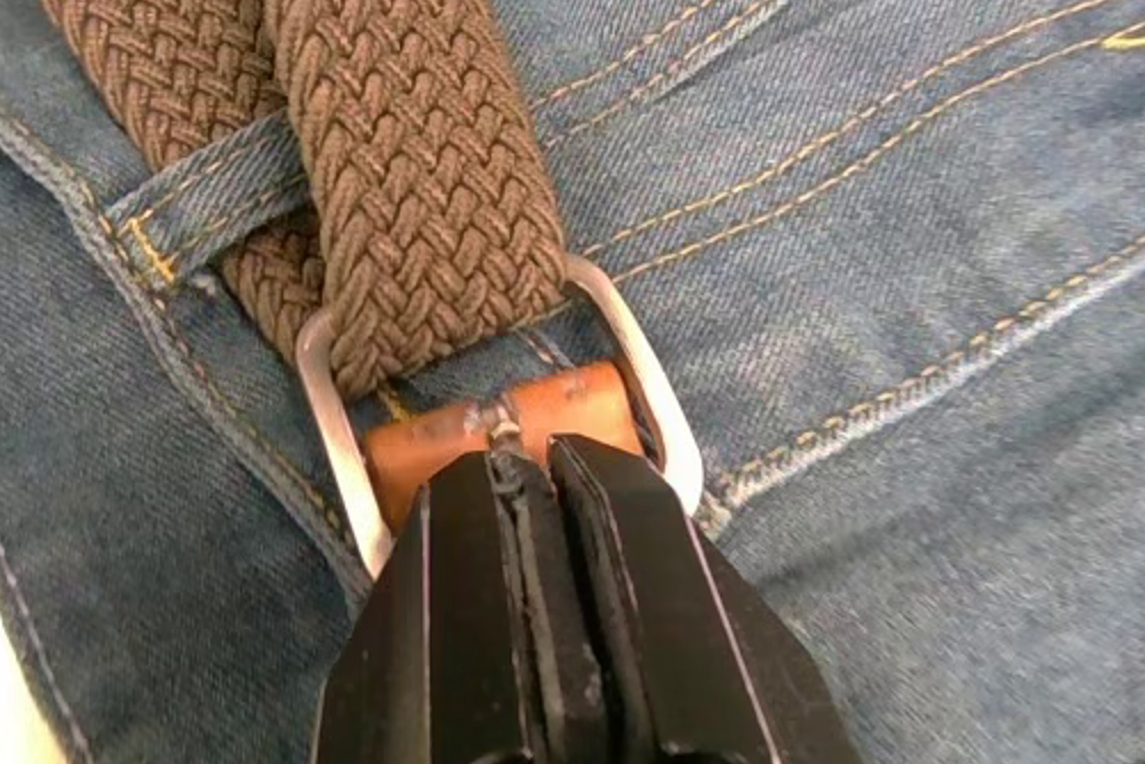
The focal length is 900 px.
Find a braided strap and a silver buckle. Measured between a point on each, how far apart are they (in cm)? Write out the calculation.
Braided strap: at (430, 184), depth ≈ 11.2 cm
Silver buckle: at (643, 376), depth ≈ 11.7 cm
Gap in the image plane ≈ 3.6 cm
Depth gap = 11.7 - 11.2 = 0.5 cm
Straight-line distance = sqrt(gap in the image plane^2 + depth gap^2) = sqrt(3.6^2 + 0.5^2) = 3.6 cm
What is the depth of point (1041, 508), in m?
0.120
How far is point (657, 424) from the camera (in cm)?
11.4
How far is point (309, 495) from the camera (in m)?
0.112
